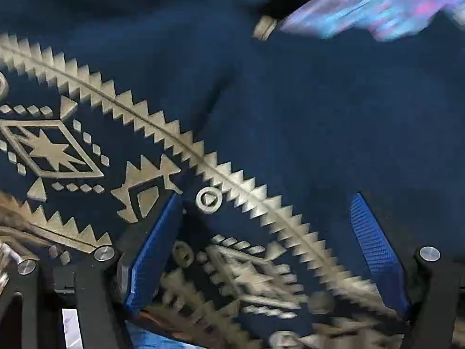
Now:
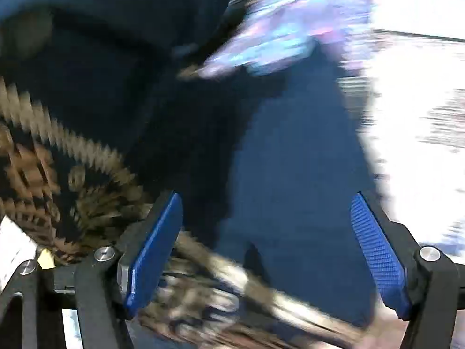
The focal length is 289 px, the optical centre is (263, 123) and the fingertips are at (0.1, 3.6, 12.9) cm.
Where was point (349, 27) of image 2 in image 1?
[451, 9]
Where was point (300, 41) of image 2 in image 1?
[398, 12]
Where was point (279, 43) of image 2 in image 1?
[374, 10]
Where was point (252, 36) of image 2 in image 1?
out of view
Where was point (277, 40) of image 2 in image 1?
[371, 6]
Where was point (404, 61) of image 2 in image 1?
out of view
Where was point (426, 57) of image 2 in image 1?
out of view
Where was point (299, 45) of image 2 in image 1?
[399, 16]
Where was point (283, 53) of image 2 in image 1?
[381, 21]
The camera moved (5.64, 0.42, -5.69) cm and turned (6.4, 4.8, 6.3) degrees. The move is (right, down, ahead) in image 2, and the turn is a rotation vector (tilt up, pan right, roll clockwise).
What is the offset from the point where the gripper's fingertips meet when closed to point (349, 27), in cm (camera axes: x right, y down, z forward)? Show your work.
In image 1: (451, 9)
Lens distortion: too large to triangulate
Estimated depth: about 31.1 cm
Right of the camera: about 10.0 cm
Down from the camera: about -11.2 cm
Offset = (right, down, depth) - fingertips = (10.0, -11.2, 31.1) - (0.1, 3.6, 12.9) = (9.9, -14.8, 18.2) cm
Between the fingers? no
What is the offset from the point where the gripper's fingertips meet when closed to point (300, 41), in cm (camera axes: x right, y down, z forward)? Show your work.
In image 1: (398, 12)
Lens distortion: too large to triangulate
Estimated depth: about 32.0 cm
Right of the camera: about 4.2 cm
Down from the camera: about -9.4 cm
Offset = (right, down, depth) - fingertips = (4.2, -9.4, 32.0) - (0.1, 3.6, 12.9) = (4.1, -13.0, 19.1) cm
Between the fingers? no
